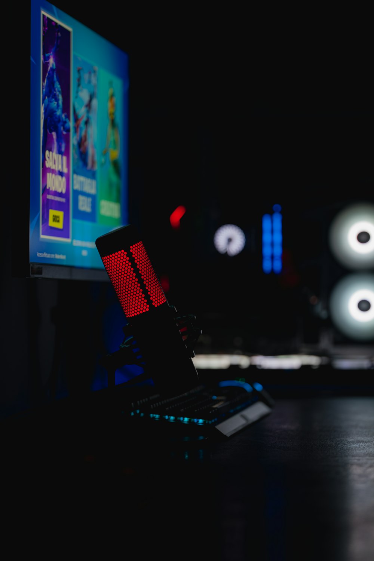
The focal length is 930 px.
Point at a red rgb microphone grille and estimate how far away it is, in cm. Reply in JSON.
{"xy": [125, 283], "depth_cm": 89.7}
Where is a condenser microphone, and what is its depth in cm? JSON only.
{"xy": [147, 312], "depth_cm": 89.8}
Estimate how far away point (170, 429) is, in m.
0.92
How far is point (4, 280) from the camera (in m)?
0.96
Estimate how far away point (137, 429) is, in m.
0.93
